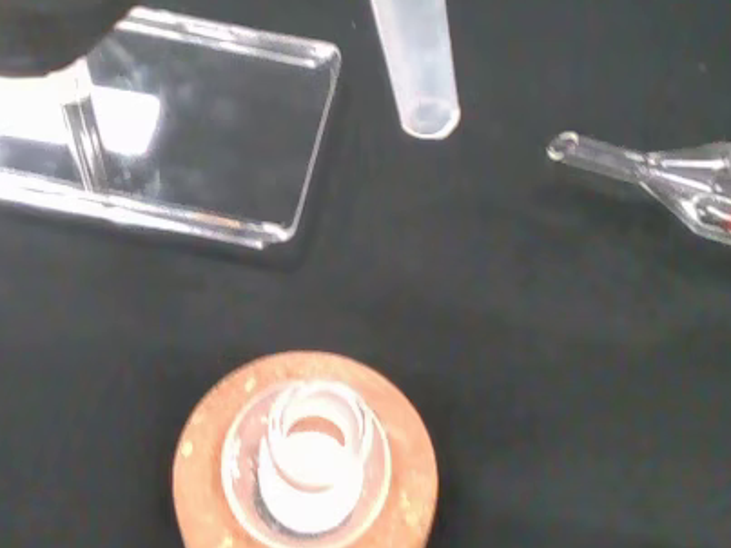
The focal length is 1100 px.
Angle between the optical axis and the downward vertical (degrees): 31
